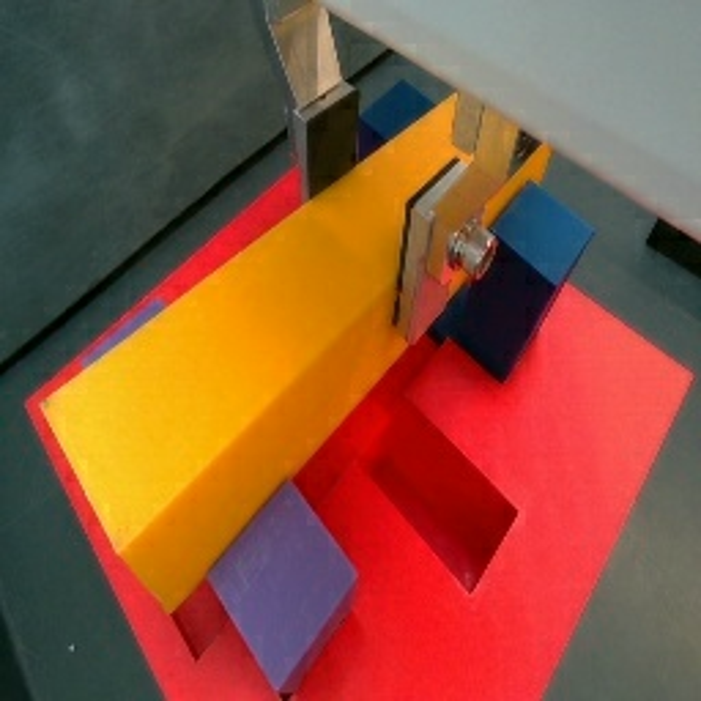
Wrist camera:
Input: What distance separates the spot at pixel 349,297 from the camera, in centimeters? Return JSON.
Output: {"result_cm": 11.9}
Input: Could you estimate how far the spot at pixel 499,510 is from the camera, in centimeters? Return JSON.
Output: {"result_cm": 18.5}
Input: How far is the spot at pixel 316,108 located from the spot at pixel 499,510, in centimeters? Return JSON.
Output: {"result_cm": 14.3}
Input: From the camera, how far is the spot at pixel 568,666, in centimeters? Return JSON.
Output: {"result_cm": 19.6}
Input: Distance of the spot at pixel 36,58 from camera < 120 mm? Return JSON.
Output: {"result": false}
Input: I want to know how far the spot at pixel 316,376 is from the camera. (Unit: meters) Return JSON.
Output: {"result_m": 0.113}
